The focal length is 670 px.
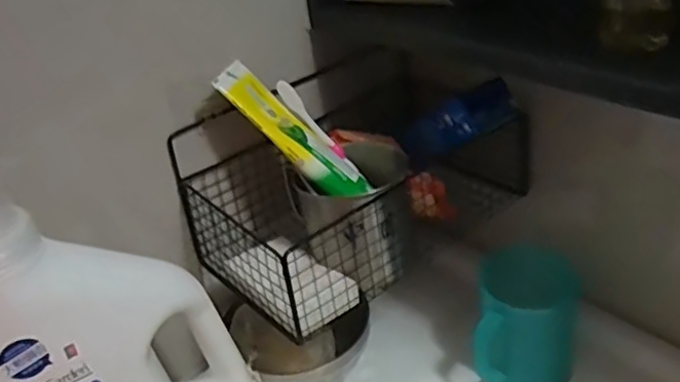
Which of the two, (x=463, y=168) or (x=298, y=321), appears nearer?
(x=298, y=321)

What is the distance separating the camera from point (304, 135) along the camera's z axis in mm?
536

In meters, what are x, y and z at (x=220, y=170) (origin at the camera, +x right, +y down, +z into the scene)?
(-0.103, -0.017, 0.575)

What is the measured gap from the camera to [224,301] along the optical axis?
621 mm

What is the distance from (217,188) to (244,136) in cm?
5.2

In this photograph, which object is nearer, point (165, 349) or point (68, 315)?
point (68, 315)

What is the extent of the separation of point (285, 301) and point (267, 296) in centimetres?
2.3

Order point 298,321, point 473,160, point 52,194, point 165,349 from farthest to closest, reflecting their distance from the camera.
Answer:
1. point 52,194
2. point 473,160
3. point 165,349
4. point 298,321

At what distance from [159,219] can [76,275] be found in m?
0.462

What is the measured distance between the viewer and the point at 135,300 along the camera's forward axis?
0.433 metres

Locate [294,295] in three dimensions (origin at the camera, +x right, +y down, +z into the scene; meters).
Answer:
(-0.032, 0.073, 0.465)

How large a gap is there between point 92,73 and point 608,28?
1.428 feet

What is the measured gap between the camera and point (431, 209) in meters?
0.547

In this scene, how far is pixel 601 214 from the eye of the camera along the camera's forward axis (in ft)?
2.076

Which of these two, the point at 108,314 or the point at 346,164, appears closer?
the point at 108,314

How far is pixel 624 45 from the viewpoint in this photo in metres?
0.420

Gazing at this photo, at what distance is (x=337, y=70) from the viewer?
62.3 cm

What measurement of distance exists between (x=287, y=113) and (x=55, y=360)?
25.6 centimetres

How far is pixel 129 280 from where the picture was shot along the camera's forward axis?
43.5 centimetres

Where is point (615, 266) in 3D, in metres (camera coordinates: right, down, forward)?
(0.255, 0.070, 0.616)

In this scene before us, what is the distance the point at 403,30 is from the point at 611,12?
0.266 meters

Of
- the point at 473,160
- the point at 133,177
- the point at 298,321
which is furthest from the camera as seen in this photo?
the point at 133,177

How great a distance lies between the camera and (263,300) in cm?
50.8
